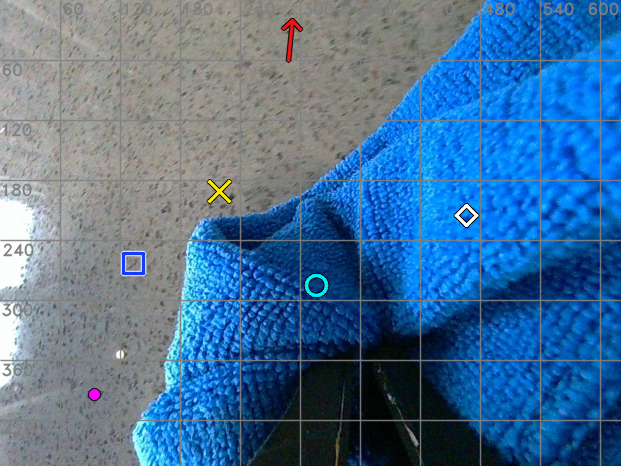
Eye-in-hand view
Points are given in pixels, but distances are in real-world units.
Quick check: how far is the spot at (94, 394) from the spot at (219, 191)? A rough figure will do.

112 millimeters

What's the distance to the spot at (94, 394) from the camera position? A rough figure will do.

176 millimeters

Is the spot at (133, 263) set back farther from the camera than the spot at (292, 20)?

yes

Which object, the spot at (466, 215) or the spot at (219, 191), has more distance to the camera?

the spot at (219, 191)

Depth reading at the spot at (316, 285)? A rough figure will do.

85 millimeters

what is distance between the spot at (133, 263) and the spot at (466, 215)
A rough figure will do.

150 millimeters

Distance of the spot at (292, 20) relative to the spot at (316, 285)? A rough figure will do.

113 millimeters

